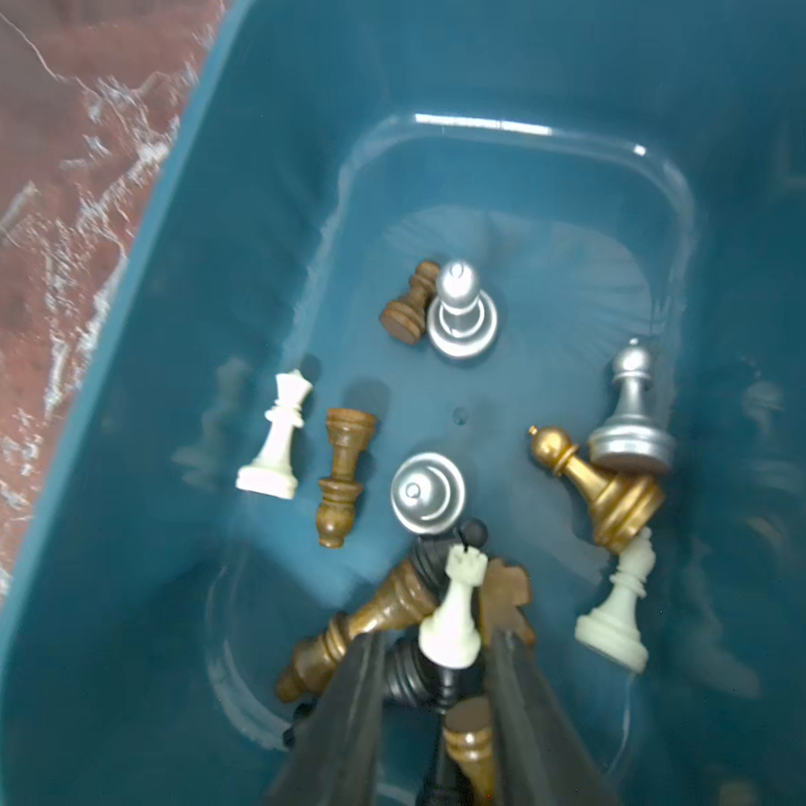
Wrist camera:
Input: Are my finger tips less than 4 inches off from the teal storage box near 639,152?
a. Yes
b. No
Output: b
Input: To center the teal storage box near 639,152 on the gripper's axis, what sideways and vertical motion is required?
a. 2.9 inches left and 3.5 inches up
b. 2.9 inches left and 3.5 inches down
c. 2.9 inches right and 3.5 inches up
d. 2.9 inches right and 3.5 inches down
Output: c
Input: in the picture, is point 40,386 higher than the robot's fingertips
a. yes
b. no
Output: a
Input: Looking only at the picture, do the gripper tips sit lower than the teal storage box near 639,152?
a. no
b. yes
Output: b
